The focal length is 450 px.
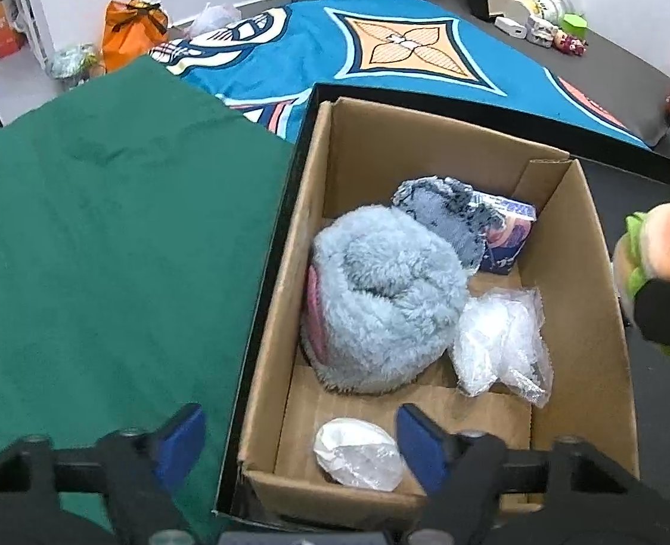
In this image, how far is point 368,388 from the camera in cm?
20.5

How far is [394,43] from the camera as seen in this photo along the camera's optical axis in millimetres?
458

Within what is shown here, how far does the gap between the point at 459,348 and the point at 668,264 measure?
0.123m

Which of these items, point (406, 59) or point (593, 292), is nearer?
point (593, 292)

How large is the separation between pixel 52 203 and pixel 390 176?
260mm

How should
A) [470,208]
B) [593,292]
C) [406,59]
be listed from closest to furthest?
[593,292] → [470,208] → [406,59]

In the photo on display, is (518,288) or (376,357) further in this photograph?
(518,288)

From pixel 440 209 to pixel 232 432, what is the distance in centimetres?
15.1

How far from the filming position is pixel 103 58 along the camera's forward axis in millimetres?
998

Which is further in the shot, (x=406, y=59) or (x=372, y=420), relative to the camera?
(x=406, y=59)

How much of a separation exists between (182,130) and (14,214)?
0.160m

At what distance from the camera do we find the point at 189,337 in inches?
9.66

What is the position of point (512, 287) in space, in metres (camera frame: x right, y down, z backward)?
(0.113, 0.008, -0.267)

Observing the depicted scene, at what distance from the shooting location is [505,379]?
21.1 cm

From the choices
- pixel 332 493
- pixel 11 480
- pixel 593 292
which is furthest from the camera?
pixel 593 292

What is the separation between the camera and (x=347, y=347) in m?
0.185

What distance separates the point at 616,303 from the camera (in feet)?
0.541

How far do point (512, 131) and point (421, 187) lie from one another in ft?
0.605

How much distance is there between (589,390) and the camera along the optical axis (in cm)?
16.9

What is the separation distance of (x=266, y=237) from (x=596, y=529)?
0.859 ft

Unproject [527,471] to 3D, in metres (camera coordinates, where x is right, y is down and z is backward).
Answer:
(0.042, 0.042, -0.083)

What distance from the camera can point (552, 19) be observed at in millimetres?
616

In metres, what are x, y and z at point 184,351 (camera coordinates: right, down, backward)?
(-0.085, 0.045, -0.240)
